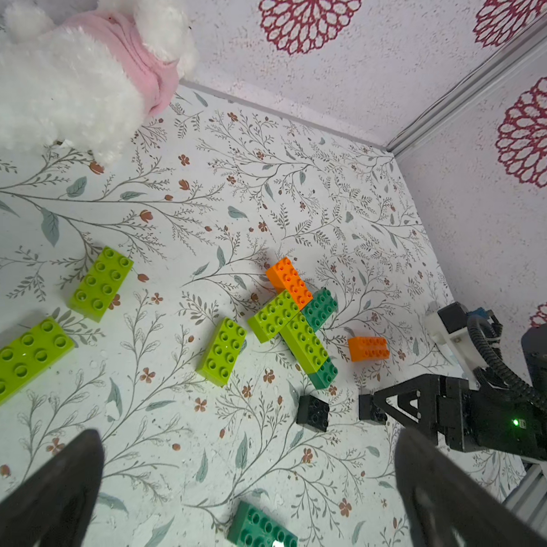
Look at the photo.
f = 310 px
Pulling the oblong lime green studded brick near (42, 346) toward the side edge of the photo it's closest to: right or left? left
A person faces the camera. To push the oblong lime green studded brick near (42, 346) toward the orange oblong studded brick near (367, 348), which way should they slide it, their right or left? left
First claim: the orange oblong studded brick near (367, 348) is nearer the camera than the oblong lime green studded brick near (42, 346). Second claim: the oblong lime green studded brick near (42, 346) is nearer the camera than the orange oblong studded brick near (367, 348). Which is true, the first claim or the second claim? the second claim
To stretch a string straight from the camera to one object, which needs the shorter string, the orange oblong studded brick near (367, 348) or the oblong lime green studded brick near (42, 346)? the oblong lime green studded brick
